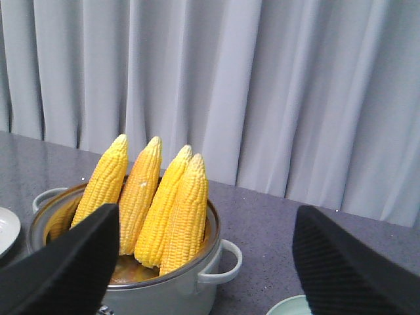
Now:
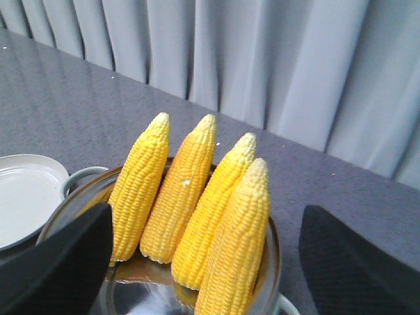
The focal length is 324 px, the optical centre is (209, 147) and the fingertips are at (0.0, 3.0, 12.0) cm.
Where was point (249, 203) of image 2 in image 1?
[194, 181]
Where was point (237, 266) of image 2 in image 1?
[191, 224]
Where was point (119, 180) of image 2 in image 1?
[89, 187]
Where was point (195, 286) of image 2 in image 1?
[157, 260]
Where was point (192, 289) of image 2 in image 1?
[153, 266]
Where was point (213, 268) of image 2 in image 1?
[172, 232]
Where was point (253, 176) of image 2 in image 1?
[195, 164]
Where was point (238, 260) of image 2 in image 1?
[191, 220]
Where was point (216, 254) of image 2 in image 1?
[174, 223]
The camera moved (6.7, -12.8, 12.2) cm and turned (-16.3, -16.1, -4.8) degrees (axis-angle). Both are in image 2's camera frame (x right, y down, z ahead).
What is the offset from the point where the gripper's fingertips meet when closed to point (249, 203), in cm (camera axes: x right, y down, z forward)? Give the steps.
In image 1: (194, 181)
Lens distortion: small
With the camera's turn undone = (194, 181) rotated by (16.3, 16.1, 4.8) degrees = (288, 90)
Parallax in y = 90 - 203 = -113 px
Pixels from centre = 90 - 147 = -57 px
Depth = (focal length * move down - pixels from centre * move ahead) / parallax = (324 * (-12.8) - (-57) * 12.2) / (-113) = (-4147.2 - (-695.4)) / (-113) = -3451.8 / (-113) = 30.5 cm
Right of the camera = (x - centre x) * depth / focal length = (249 - 209) * 30.5 / 324 = 3.8 cm
Down from the camera = (y - centre y) * depth / focal length = (203 - 147) * 30.5 / 324 = 5.3 cm
From the fingertips = (right, down, depth) - fingertips = (3.8, 5.3, 30.5) - (0.0, 3.0, 12.0) = (3.8, 2.3, 18.5) cm
Would closing now pinch that exact spot? no
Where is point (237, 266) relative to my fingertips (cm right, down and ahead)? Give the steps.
In image 1: (191, 224)
Lens distortion: small
With the camera's turn undone = (191, 224) rotated by (16.3, 16.1, 4.8) degrees = (281, 133)
Parallax in y = 133 - 266 = -133 px
Pixels from centre = 133 - 147 = -14 px
Depth = (focal length * move down - pixels from centre * move ahead) / parallax = (324 * (-12.8) - (-14) * 12.2) / (-133) = (-4147.2 - (-170.8)) / (-133) = -3976.4 / (-133) = 29.9 cm
Right of the camera = (x - centre x) * depth / focal length = (237 - 209) * 29.9 / 324 = 2.6 cm
Down from the camera = (y - centre y) * depth / focal length = (266 - 147) * 29.9 / 324 = 11.0 cm
From the fingertips = (right, down, depth) - fingertips = (2.6, 11.0, 29.9) - (0.0, 3.0, 12.0) = (2.6, 8.0, 17.9) cm
Would closing now pinch that exact spot? no
